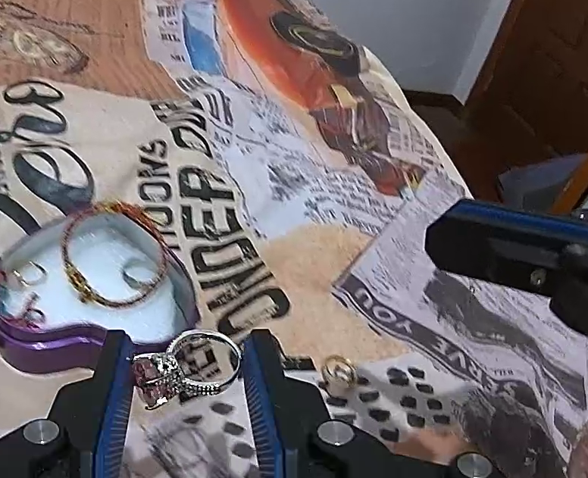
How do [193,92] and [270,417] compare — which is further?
[193,92]

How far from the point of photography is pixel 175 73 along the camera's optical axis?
503 mm

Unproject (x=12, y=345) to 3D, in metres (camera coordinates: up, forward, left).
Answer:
(-0.051, 0.183, 0.127)

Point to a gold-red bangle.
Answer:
[114, 262]

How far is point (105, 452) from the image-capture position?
0.238ft

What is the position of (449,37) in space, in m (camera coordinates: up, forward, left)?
(0.911, 1.952, -0.767)

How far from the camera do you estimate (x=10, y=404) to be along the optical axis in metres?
0.17

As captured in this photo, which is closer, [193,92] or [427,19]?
[193,92]

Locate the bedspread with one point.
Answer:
(417,164)

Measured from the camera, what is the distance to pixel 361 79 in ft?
2.25

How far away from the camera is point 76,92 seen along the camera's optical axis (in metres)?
0.36

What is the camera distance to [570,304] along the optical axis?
94 mm

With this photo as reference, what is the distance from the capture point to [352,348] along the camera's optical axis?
0.24 meters

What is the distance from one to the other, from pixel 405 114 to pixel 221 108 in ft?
1.09

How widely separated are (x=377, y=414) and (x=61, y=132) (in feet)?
0.99

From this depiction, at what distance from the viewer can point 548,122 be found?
1765 millimetres

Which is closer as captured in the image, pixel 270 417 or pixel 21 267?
pixel 270 417

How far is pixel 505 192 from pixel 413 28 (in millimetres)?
775

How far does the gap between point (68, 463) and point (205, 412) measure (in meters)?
0.12
